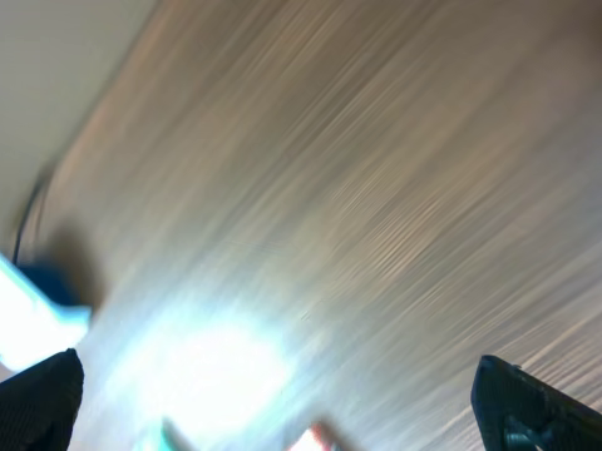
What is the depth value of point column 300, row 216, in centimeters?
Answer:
40.1 centimeters
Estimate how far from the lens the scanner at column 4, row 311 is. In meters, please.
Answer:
0.429 meters
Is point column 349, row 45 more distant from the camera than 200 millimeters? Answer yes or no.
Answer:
Yes
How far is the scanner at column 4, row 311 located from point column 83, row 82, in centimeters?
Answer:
26.9 centimeters
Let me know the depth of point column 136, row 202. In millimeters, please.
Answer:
462 millimeters
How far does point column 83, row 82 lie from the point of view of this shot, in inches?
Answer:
17.1 inches
